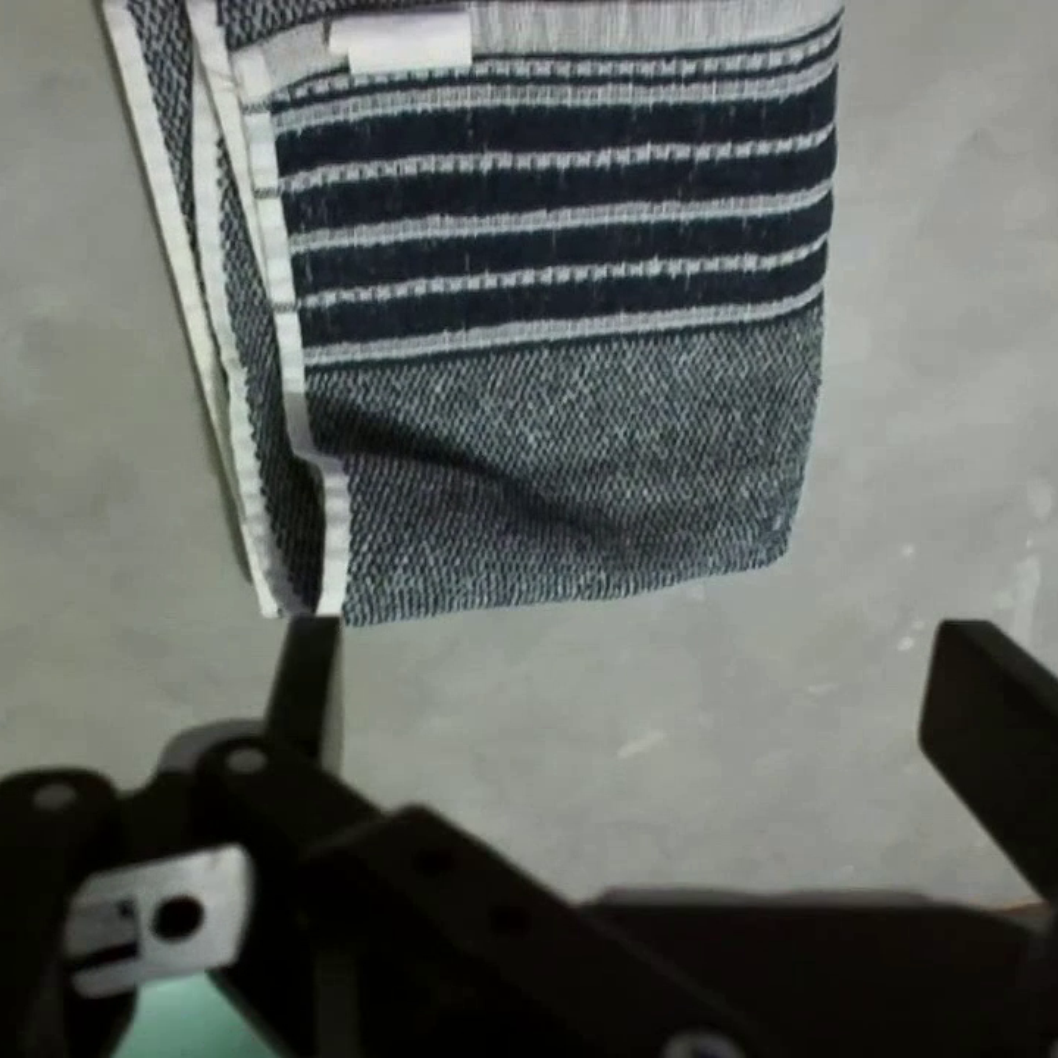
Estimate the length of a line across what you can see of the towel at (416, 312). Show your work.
Physical span ≈ 21.6 cm
Endpoints: (182, 312), (822, 312)
Span in pixels = 822 − 182 = 640 px
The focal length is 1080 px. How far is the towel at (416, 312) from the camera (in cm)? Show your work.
Depth = focal length × physical span / span in pixels = 1080 × 21.6 / 640 = 36.5 cm
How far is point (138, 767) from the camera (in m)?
0.49
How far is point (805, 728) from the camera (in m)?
0.53
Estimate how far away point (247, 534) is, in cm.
39.8
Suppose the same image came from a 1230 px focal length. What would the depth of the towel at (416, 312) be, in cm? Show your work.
Depth = focal length × physical span / span in pixels = 1230 × 21.6 / 640 = 41.5 cm
